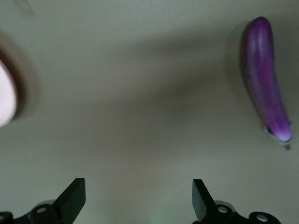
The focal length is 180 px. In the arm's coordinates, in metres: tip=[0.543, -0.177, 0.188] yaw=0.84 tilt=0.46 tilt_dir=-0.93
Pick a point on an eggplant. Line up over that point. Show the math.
Eggplant: at (268, 79)
Where the gripper would land: (154, 93)
Gap right in the image ≈ 0.175 m
Gap up in the image ≈ 0.041 m
Image right, in the arm's axes = (cos(yaw), sin(yaw)) = (cos(0.84), sin(0.84)) = (0.667, 0.745)
Image up, in the arm's axes = (-sin(yaw), cos(yaw)) = (-0.745, 0.667)
Move = gap right × image right + gap up × image up = 0.175 × (0.667, 0.745) + 0.041 × (-0.745, 0.667) = (0.086, 0.158) m
New position = tip + move = (0.543, -0.177) + (0.086, 0.158) = (0.629, -0.019) m
Distance to move = √(0.086² + 0.158²) = 0.180 m
Lined up already (within 0.02 m)? 0.180 ≥ 0.02, so no
